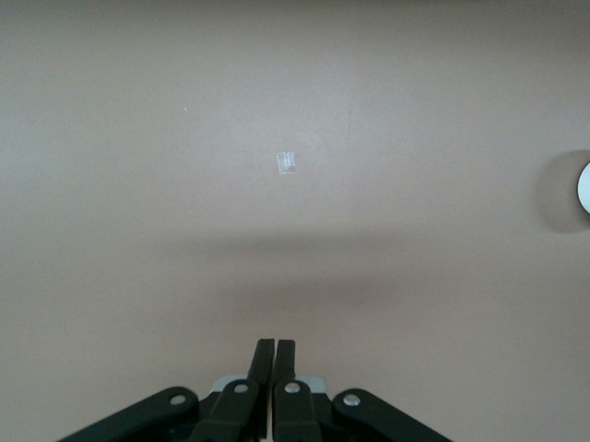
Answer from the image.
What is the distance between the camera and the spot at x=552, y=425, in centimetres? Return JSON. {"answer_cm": 56.2}
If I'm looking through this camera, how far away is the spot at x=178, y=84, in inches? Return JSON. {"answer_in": 19.6}
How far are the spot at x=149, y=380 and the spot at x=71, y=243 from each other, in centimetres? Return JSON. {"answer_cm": 24.3}
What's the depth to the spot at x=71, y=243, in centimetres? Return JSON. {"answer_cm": 53.0}
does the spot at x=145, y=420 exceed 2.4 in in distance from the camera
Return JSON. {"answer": true}
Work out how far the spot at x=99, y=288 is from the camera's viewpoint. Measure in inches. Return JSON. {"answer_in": 21.2}
